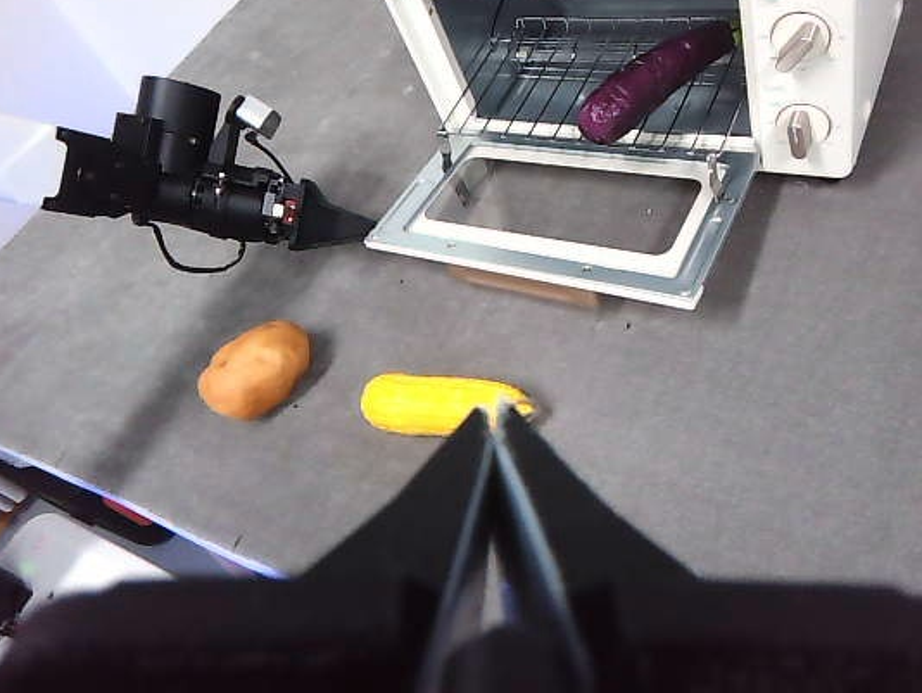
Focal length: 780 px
Input: If the photo is rotated 90 degrees clockwise, which ends up farther right: the dark purple eggplant or the yellow corn cob?
Output: the dark purple eggplant
Input: In image terms, which way, right or left, should the gripper shift to go from the yellow corn cob over to the dark purple eggplant?
Output: right
Input: To start with the leftmost of the two items in the image, which should the arm pick up, the yellow corn cob or the dark purple eggplant?
Output: the yellow corn cob
Input: If you read the image row by row starting at the bottom edge, which of the dark purple eggplant or the yellow corn cob comes up first?
Output: the yellow corn cob
